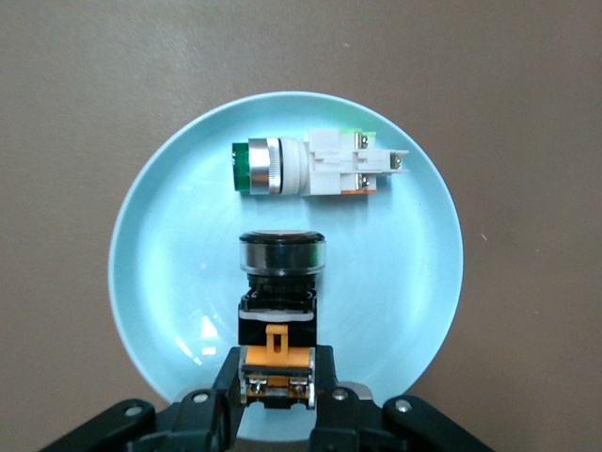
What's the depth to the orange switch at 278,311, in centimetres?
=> 13.8 cm
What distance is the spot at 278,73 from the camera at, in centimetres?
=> 19.3 cm
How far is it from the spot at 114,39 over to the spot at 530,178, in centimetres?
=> 24.7 cm
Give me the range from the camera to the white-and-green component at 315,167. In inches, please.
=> 6.6 in
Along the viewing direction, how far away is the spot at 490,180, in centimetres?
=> 22.1 cm
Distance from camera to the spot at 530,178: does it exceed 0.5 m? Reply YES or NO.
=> NO
